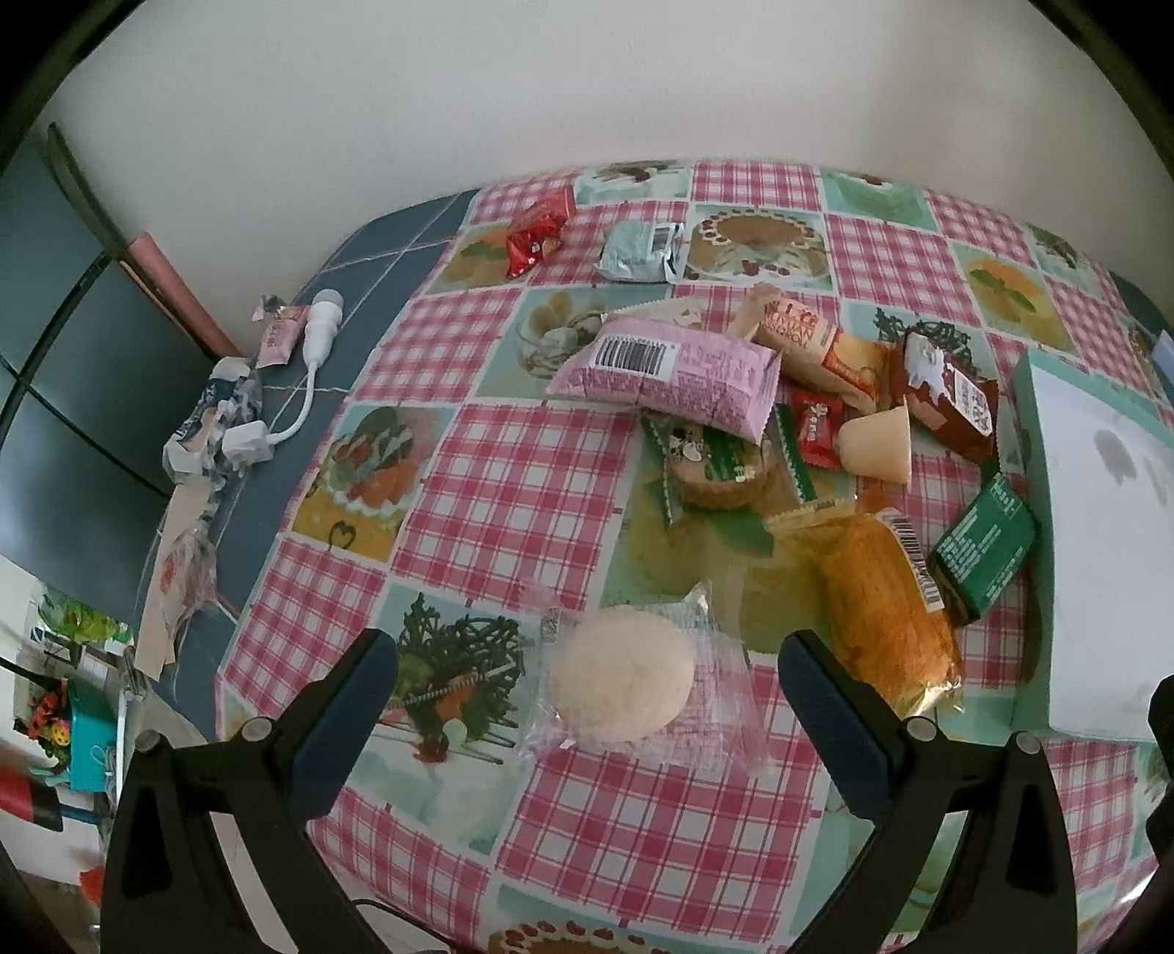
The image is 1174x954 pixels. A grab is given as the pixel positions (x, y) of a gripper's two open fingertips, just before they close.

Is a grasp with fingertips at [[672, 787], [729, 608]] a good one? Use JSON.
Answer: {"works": false, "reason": "slips"}

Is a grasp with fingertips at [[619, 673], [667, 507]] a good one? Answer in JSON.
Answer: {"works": false, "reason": "finger_hits_object"}

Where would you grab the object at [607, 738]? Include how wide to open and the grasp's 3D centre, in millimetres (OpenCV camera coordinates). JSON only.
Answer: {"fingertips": [[586, 757], [670, 598]], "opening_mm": 77, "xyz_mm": [18, 72, 177]}

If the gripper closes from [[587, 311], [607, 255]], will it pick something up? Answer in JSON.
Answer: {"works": false, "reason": "finger_hits_object"}

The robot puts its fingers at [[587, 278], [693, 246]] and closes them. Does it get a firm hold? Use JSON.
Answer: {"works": true}

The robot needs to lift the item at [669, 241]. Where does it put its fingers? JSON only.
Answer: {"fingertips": [[594, 261], [690, 258]]}

